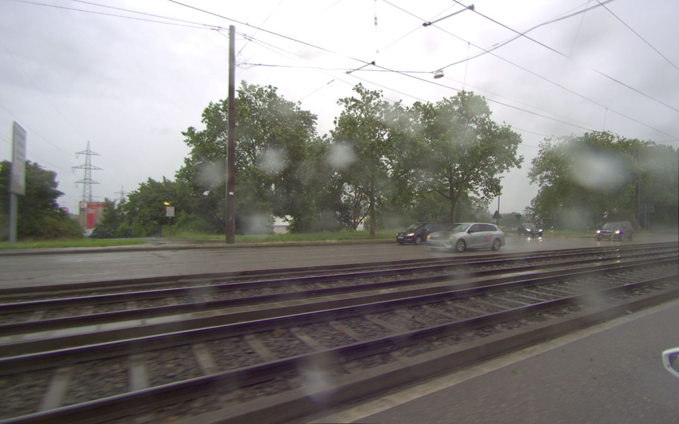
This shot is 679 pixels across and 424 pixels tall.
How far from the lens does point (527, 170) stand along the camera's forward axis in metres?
53.7

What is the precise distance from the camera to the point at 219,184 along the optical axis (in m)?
35.7

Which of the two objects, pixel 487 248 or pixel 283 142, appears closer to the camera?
pixel 487 248

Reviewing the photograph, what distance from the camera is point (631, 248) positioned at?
65.1 ft

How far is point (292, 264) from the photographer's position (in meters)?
11.2

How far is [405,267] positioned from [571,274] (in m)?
4.68

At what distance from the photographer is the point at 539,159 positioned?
5380 centimetres

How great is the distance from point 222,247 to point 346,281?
1141 centimetres

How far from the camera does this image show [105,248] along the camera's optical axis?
51.5 ft

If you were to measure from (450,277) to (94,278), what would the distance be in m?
8.88

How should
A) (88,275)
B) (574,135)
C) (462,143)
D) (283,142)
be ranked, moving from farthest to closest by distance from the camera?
(574,135)
(283,142)
(462,143)
(88,275)

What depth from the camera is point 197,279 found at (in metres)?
8.07

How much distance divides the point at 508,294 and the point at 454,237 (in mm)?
9772

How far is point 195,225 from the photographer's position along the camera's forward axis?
34678 mm

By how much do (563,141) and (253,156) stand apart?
45.1m

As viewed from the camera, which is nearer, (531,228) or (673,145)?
(531,228)

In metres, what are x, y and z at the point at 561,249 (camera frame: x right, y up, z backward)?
(10.88, -1.68, -17.24)

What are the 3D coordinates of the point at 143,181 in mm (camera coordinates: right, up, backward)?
(-26164, 4142, -45748)

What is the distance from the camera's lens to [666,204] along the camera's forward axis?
6708cm

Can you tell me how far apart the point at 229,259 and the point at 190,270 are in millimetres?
2732

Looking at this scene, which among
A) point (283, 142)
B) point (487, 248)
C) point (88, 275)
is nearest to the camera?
point (88, 275)

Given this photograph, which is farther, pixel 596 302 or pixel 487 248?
pixel 487 248

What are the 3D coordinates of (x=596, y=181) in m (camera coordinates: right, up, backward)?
(34.49, 4.30, -47.27)
